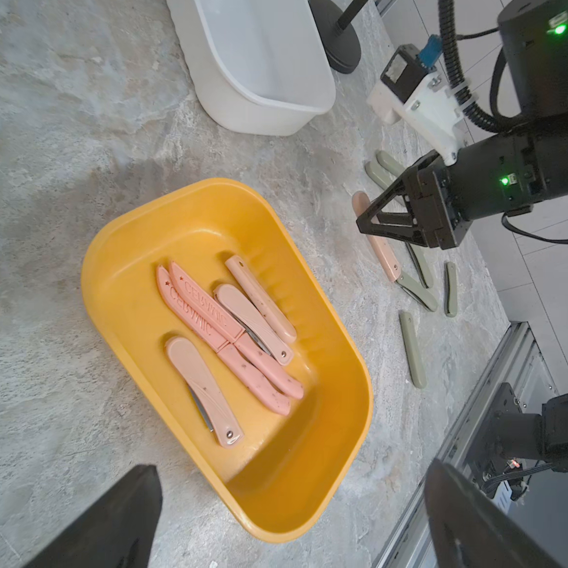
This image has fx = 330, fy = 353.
**Question:** How far to go forward till I'm level with the yellow storage tub seen at x=277, y=477, in cm? Format: JSON
**Answer:** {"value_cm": 12.0}

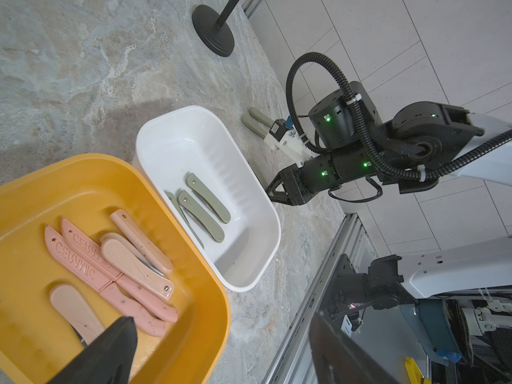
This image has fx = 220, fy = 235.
**Question:** How far to go forward till I'm level with the white storage box seen at x=185, y=141, in cm? Format: JSON
**Answer:** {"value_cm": 29.9}

